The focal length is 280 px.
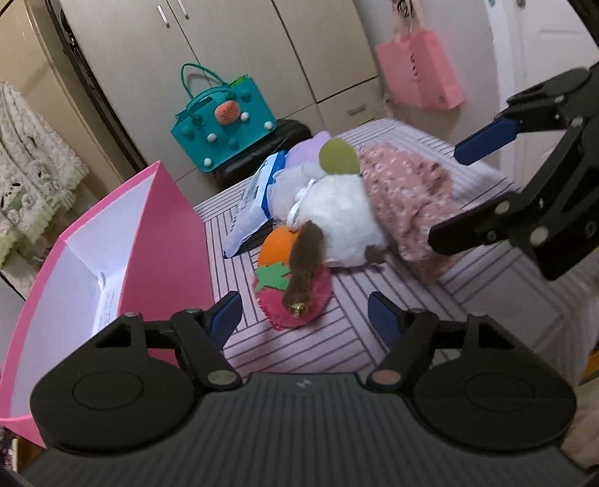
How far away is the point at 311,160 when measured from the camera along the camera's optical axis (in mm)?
308

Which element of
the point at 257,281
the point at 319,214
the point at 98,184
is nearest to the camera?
the point at 319,214

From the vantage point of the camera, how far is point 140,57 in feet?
2.258

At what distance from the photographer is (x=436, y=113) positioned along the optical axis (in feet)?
2.864

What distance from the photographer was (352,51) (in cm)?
97.9

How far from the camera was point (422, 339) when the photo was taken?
7.2 cm

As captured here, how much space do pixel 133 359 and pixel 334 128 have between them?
1.198m

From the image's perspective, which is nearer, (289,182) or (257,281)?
(257,281)

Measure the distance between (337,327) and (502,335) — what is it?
13.4 centimetres

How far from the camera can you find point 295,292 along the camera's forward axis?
0.485ft

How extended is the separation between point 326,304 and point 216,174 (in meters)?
0.761

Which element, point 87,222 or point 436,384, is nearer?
point 436,384

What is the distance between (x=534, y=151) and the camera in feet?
2.365

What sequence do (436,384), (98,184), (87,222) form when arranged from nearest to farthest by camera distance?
(436,384), (87,222), (98,184)

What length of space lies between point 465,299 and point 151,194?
0.260m

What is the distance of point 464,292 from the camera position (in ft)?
0.547

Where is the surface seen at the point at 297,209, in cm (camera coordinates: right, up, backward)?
(-0.3, 1.7, -20.4)

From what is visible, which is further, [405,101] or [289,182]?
[405,101]

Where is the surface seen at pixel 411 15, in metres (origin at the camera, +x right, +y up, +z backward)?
(0.350, 0.695, -0.642)

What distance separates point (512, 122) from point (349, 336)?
18.3 cm

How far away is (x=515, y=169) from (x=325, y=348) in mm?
963

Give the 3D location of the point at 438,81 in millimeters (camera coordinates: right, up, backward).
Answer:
(417, 458, -687)

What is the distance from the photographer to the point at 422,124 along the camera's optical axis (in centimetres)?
98.8
